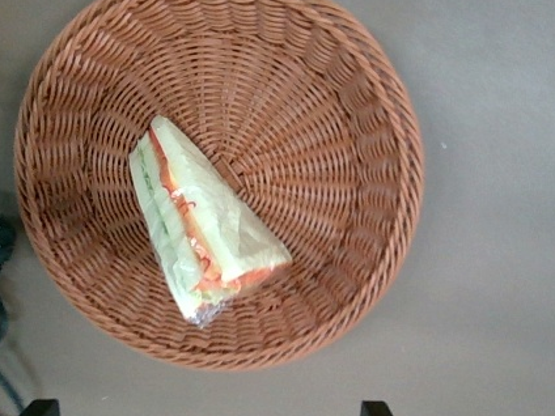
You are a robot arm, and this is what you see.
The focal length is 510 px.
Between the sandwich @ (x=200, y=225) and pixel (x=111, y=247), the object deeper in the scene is pixel (x=111, y=247).
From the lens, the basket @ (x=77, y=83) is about 0.37 m away.
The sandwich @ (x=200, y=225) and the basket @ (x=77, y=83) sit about 0.15 m from each other.
